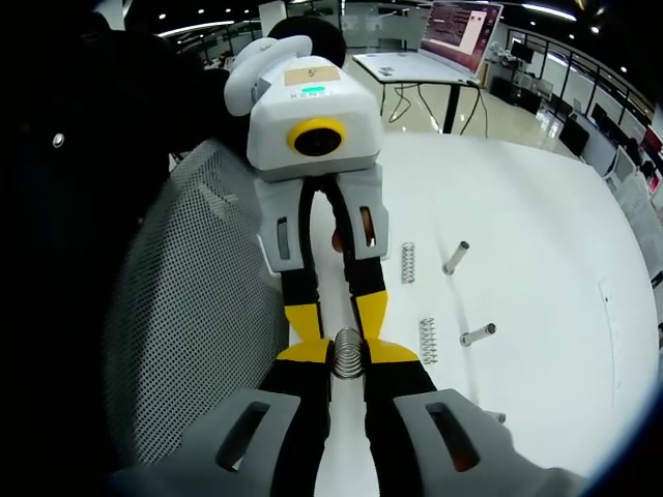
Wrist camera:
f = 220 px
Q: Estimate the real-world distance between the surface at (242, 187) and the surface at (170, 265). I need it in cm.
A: Around 13.4 centimetres.
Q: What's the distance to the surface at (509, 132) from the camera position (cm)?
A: 184.5 centimetres.
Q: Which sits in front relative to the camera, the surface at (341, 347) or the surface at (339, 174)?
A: The surface at (341, 347) is in front.
